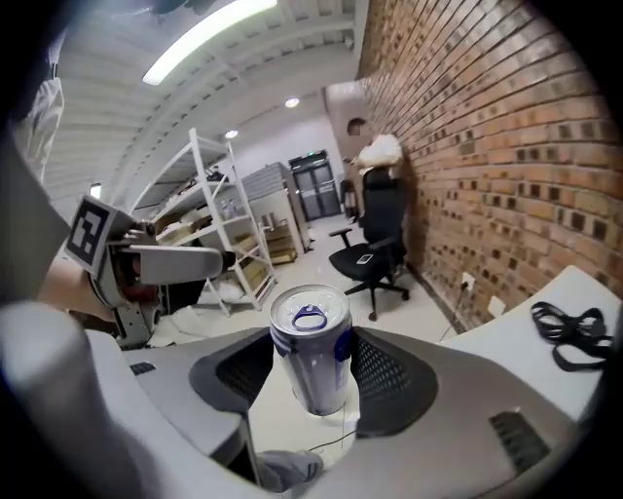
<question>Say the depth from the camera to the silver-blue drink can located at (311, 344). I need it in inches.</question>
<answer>2.8</answer>
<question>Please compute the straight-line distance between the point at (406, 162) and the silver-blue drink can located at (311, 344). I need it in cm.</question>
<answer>153.2</answer>
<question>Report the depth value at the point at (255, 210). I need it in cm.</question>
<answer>266.3</answer>
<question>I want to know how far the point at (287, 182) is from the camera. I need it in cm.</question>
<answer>254.9</answer>
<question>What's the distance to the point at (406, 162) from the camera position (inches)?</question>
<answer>41.3</answer>
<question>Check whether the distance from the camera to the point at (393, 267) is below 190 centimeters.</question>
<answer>Yep</answer>
